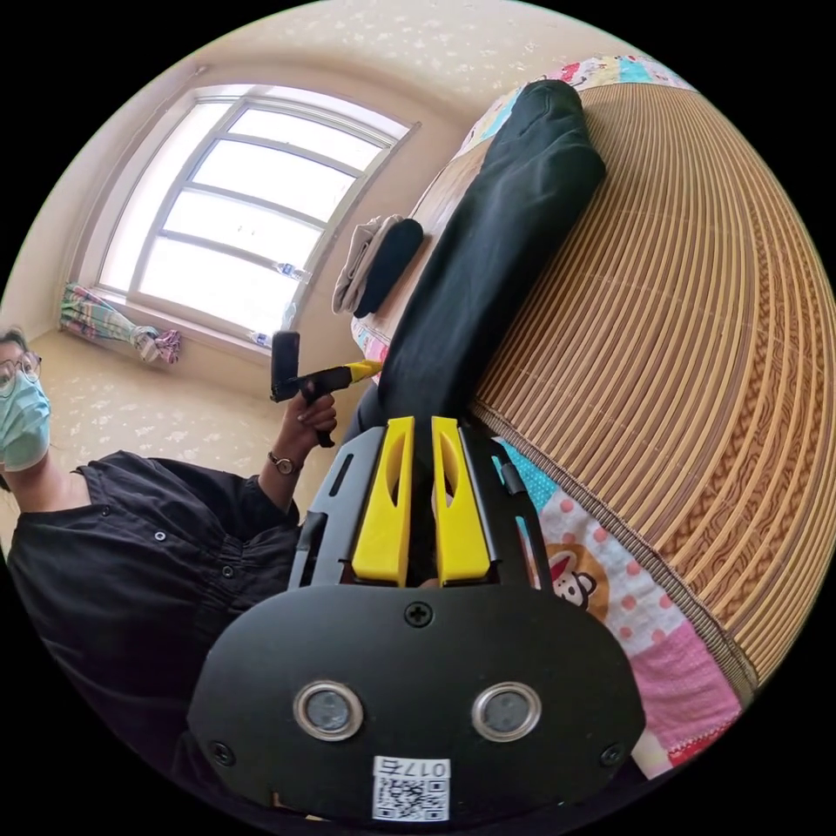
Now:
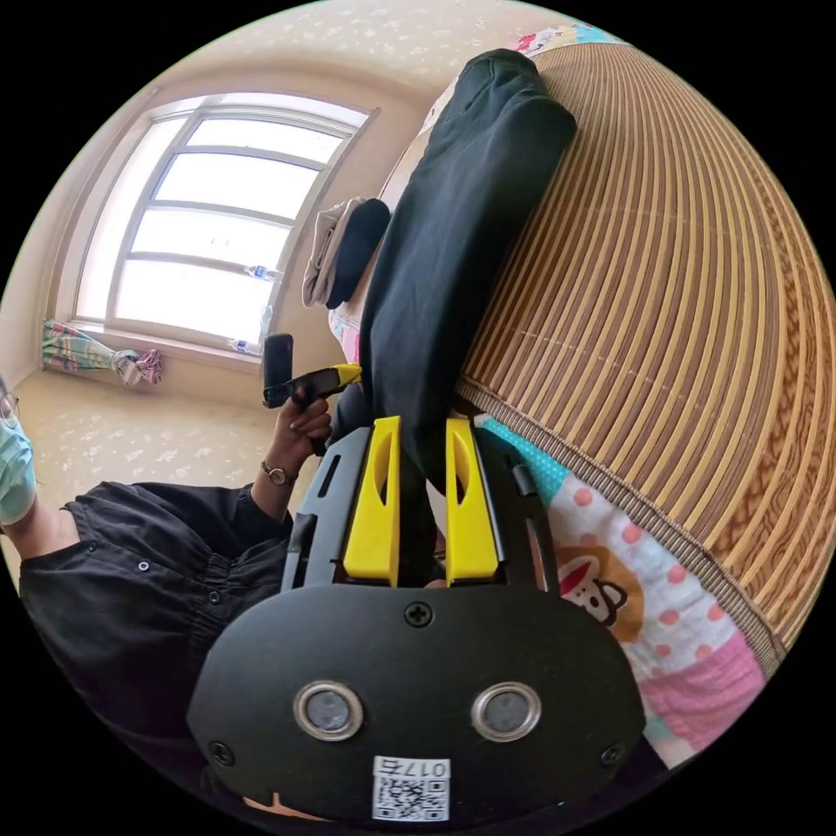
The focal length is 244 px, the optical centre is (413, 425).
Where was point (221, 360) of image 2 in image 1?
[239, 350]
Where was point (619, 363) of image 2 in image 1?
[603, 411]
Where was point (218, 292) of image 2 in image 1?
[244, 283]
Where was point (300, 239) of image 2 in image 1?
[331, 243]
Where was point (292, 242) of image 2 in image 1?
[322, 245]
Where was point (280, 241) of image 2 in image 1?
[311, 242]
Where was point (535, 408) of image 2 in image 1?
[538, 437]
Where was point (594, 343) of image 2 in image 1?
[587, 394]
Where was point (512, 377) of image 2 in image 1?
[524, 410]
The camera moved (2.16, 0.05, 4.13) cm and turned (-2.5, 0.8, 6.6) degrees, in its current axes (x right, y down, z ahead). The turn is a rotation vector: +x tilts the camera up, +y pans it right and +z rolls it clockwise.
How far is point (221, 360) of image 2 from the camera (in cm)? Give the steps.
In image 1: (239, 350)
Lens distortion: too large to triangulate
Depth by eye ~ 125.7 cm
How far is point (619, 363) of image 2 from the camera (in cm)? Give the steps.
In image 1: (603, 411)
Lens distortion: too large to triangulate
Depth by eye ~ 8.7 cm
